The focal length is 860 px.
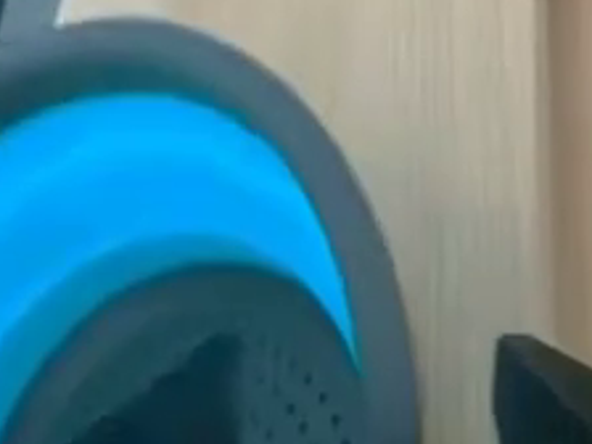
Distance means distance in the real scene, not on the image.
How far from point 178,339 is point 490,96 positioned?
0.350 feet

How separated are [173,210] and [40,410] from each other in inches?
3.10

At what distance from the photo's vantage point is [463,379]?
19.9 cm

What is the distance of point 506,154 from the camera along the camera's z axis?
218 millimetres

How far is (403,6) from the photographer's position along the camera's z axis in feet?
0.834

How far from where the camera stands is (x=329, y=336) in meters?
0.211

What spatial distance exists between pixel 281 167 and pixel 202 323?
7.8cm

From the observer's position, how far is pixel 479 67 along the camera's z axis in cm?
23.2

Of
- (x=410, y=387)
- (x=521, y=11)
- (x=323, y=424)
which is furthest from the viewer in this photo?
(x=521, y=11)

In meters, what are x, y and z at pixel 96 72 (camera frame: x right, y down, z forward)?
(-0.045, -0.034, 0.195)

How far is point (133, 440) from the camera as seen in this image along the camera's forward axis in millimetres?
74

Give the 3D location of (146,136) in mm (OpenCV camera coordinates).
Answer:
(-35, -20, 203)

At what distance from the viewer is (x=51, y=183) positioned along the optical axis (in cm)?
22.7

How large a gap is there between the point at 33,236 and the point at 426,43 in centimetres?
12.3

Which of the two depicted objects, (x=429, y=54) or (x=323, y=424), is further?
(x=429, y=54)

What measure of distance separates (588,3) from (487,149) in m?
0.088

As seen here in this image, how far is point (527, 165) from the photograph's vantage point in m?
0.213

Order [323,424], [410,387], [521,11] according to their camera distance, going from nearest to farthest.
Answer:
[410,387] → [323,424] → [521,11]

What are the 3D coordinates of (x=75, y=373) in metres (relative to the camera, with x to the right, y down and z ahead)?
(-0.065, 0.045, 0.252)

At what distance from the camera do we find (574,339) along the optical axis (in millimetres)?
236

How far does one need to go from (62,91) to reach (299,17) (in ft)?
0.315

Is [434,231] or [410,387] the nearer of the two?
[410,387]
